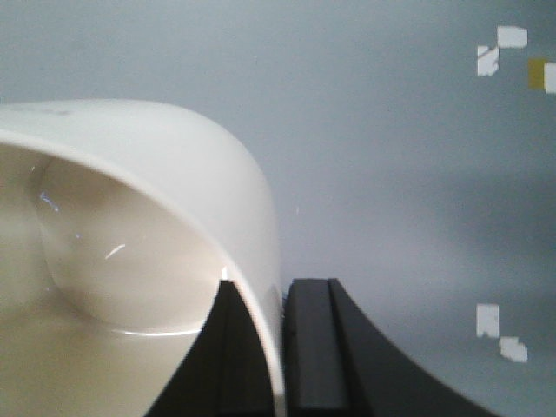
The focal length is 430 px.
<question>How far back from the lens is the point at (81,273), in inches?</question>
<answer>7.3 inches</answer>
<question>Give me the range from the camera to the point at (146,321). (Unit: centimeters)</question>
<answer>17.9 centimeters</answer>
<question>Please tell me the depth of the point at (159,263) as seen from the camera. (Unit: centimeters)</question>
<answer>17.2 centimeters</answer>
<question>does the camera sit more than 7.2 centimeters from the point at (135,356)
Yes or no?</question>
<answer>Yes</answer>
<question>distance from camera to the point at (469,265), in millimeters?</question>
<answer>1043 millimeters</answer>
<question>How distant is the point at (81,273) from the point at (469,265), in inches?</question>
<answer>40.4 inches</answer>
